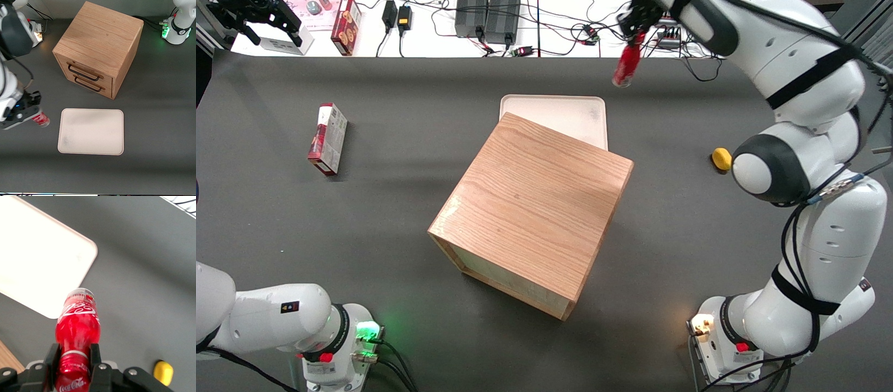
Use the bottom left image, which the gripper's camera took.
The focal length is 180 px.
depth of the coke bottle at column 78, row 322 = 169 millimeters
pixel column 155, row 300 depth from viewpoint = 578 millimeters
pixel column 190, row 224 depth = 548 millimeters
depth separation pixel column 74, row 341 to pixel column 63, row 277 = 375 millimeters
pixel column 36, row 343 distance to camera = 554 millimeters
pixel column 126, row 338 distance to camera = 589 millimeters
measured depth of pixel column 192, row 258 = 569 millimeters
